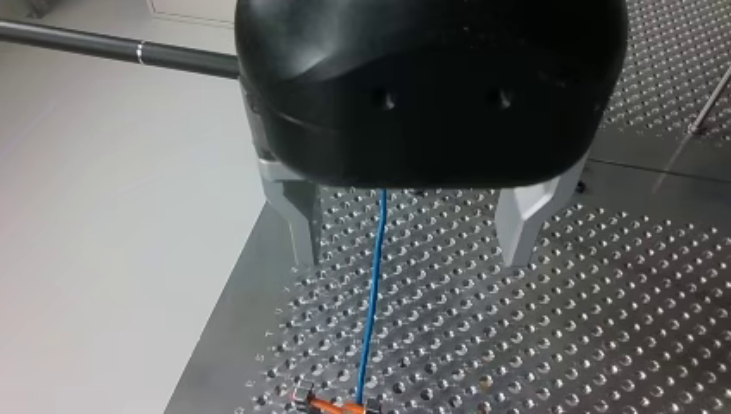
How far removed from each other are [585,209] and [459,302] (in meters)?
0.164

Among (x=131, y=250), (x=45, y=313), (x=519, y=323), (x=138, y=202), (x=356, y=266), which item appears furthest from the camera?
(x=138, y=202)

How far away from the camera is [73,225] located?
56.80 inches

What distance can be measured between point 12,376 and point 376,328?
1.137 meters

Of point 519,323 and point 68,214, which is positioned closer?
point 519,323

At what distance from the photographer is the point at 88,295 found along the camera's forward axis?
1.307 m

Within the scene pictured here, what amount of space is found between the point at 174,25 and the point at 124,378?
1.284 meters

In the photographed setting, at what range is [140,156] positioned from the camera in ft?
5.284

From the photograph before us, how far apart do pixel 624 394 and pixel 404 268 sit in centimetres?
18.5

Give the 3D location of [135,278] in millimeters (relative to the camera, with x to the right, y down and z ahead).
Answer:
(-600, 153, 1347)

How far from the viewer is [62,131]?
1673mm

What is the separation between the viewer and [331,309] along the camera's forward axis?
41.0cm

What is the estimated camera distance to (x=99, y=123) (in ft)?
5.588

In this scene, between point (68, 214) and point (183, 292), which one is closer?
point (183, 292)

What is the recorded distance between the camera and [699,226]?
18.74 inches

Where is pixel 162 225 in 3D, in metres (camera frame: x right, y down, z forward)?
(-0.574, 0.017, 1.457)

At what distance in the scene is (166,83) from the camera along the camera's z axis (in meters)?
1.839

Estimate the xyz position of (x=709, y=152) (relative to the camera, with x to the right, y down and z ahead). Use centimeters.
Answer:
(35.1, -6.8, 54.3)

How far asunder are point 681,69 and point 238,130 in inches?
52.39

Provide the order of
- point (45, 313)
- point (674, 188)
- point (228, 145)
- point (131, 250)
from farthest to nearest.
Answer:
point (228, 145) → point (131, 250) → point (45, 313) → point (674, 188)

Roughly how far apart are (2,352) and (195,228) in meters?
0.523

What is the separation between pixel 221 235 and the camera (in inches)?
57.36

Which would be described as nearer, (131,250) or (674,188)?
(674,188)
